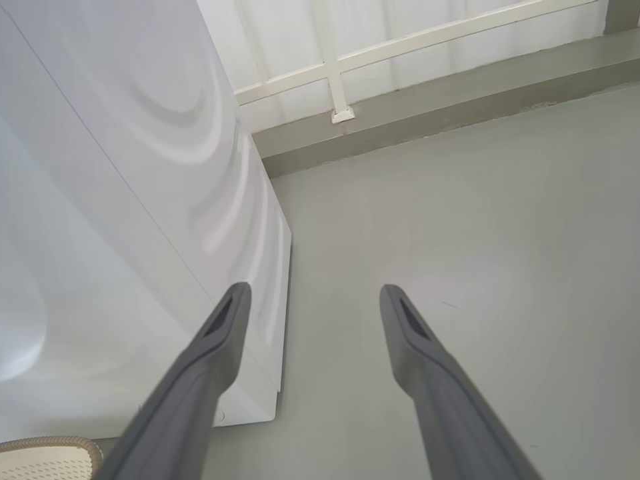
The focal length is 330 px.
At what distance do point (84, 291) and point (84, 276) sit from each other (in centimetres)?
1.9

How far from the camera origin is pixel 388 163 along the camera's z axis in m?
0.896

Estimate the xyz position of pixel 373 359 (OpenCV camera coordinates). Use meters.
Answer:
(0.077, 0.169, 0.469)

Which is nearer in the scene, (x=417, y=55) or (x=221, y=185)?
(x=221, y=185)

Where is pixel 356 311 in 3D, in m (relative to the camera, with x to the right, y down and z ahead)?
(0.061, 0.118, 0.544)

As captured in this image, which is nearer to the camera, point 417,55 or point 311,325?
point 311,325

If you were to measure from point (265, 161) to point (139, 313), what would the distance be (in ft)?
2.390

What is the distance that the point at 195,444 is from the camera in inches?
2.39

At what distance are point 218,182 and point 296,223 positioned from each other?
396 millimetres

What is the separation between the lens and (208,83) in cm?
44.1

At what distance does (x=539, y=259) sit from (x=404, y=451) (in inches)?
13.88

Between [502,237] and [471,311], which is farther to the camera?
[502,237]

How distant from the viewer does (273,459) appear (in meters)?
0.402

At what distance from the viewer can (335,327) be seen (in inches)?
20.86

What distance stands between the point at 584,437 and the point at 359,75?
3.224 feet

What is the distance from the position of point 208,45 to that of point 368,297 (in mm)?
470

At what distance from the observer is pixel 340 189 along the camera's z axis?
852 mm

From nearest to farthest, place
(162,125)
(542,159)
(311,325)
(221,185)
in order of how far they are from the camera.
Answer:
(162,125)
(221,185)
(311,325)
(542,159)

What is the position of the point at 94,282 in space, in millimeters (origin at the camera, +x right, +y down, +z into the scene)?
(-176, 33, 247)

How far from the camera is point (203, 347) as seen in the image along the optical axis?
7.6 cm

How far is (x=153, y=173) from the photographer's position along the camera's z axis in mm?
285

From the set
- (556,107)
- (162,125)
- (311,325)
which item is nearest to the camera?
(162,125)

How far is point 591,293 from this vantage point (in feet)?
1.465
